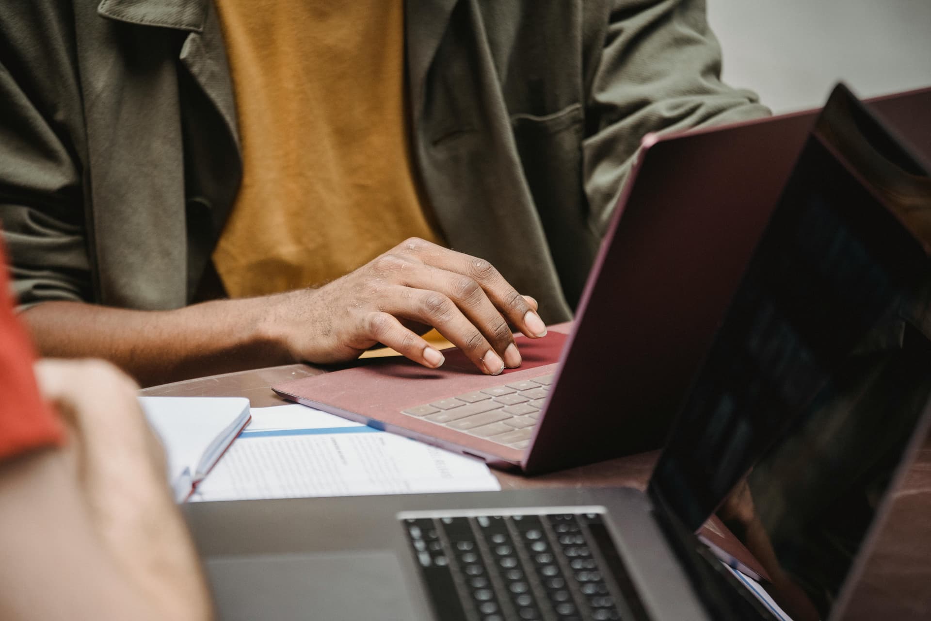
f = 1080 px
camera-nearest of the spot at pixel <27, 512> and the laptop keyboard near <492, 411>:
The spot at pixel <27, 512>.
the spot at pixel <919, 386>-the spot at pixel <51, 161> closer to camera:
The spot at pixel <919, 386>.
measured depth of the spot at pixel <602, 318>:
64.8 centimeters.
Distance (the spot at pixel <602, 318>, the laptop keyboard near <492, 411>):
15.8 centimeters.
